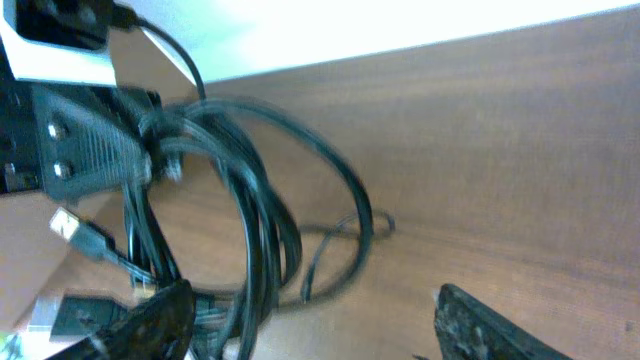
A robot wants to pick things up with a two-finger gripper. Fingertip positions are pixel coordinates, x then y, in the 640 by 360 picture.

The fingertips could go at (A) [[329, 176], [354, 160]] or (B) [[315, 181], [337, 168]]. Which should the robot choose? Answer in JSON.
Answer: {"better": "A", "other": "finger_hits_object"}

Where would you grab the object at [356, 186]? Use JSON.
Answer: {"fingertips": [[316, 163], [338, 150]]}

